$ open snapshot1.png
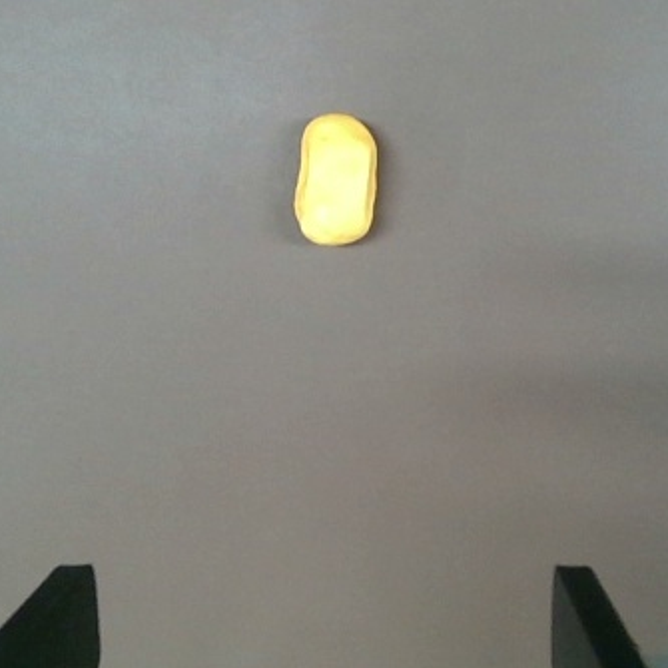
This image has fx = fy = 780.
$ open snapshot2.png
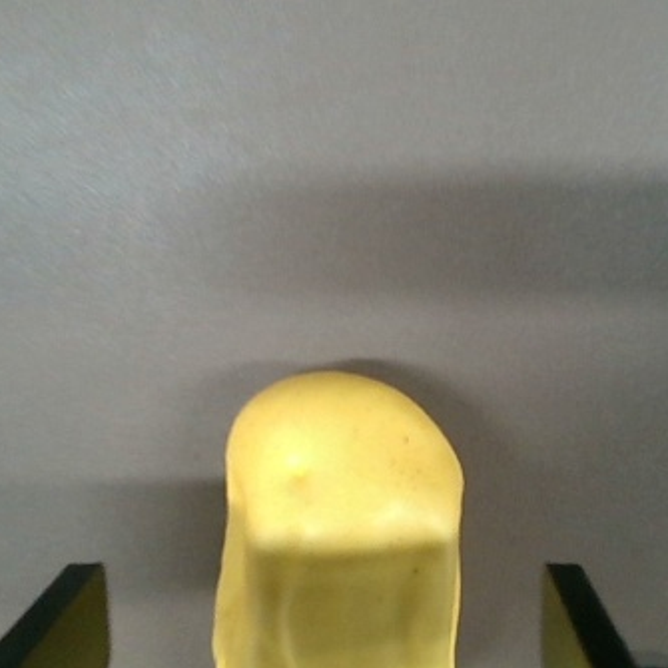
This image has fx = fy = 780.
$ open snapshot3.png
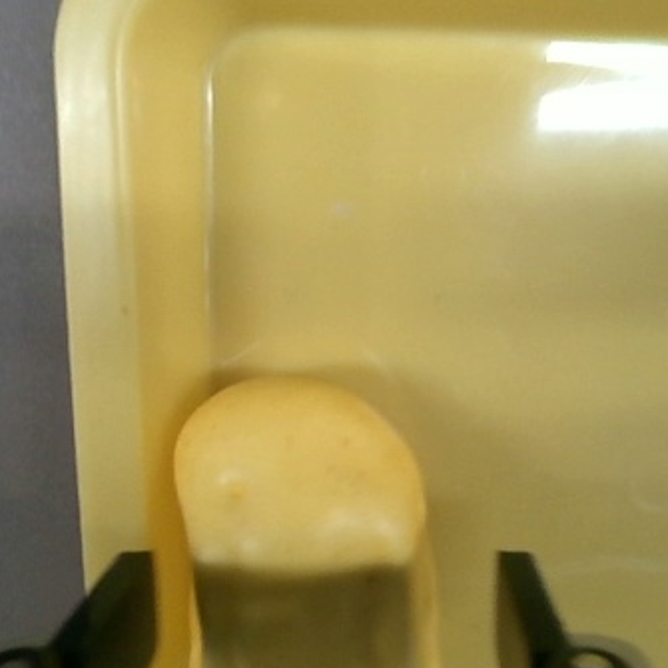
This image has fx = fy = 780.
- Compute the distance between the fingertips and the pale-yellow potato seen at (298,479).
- 3.0 centimetres.
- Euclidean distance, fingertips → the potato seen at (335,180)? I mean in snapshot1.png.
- 40.4 centimetres.
